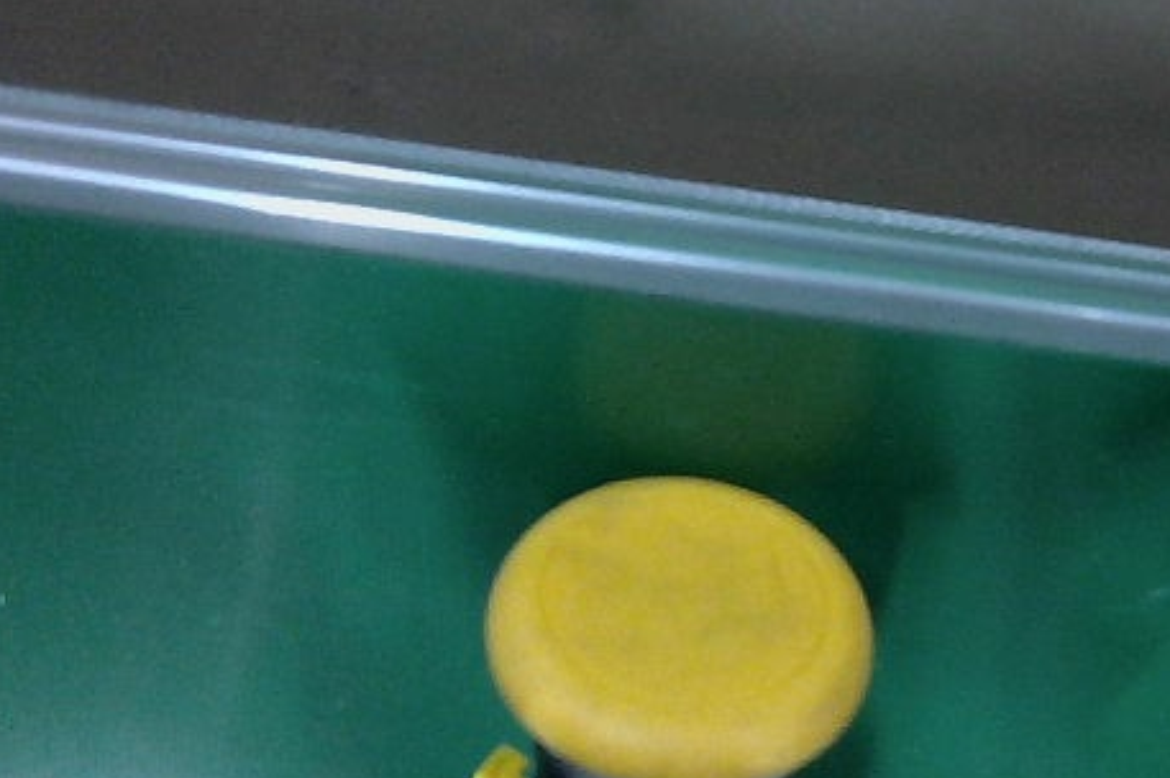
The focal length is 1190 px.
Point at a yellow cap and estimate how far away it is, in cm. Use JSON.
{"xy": [679, 630], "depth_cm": 14.6}
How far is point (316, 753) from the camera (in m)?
0.184
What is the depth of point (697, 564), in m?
0.150
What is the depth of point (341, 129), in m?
0.190
